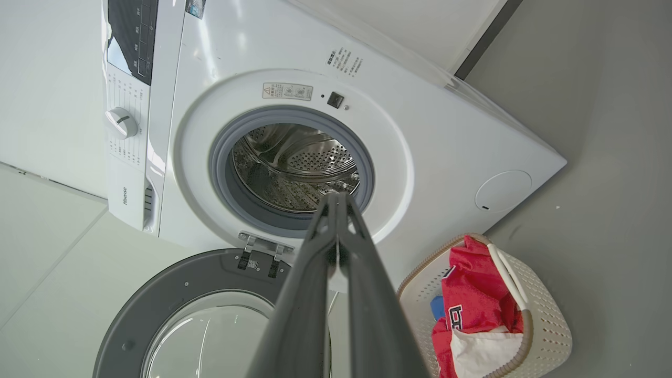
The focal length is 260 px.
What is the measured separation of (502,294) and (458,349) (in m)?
0.13

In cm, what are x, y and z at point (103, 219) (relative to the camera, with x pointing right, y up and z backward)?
(-119.2, -16.5, -130.7)

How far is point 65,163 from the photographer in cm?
126.2

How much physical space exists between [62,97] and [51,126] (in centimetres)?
20.4

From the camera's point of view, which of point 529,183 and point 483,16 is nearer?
point 529,183

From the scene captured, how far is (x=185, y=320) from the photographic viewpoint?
1.708 feet

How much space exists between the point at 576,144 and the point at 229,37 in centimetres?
67.1

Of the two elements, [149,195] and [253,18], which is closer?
[253,18]

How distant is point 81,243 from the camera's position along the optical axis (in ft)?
3.88

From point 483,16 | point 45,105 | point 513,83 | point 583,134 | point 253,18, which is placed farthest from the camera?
point 45,105

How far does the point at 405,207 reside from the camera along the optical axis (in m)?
0.56

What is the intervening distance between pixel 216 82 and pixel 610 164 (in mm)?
693

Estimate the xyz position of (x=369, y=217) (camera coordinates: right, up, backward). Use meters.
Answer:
(0.083, -0.068, -0.596)

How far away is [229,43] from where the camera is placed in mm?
366

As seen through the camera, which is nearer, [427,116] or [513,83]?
[427,116]

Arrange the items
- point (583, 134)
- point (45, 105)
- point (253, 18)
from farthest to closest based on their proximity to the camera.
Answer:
1. point (45, 105)
2. point (583, 134)
3. point (253, 18)

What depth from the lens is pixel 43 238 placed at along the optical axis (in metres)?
1.12

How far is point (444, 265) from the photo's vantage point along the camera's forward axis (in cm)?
57.4

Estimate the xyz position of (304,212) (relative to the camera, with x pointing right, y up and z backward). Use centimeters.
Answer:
(-7.9, -6.9, -69.6)

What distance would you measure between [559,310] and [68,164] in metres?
1.97

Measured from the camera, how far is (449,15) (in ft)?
2.75

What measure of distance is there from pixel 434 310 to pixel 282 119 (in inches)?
21.26

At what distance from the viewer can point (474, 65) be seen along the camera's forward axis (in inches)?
36.37
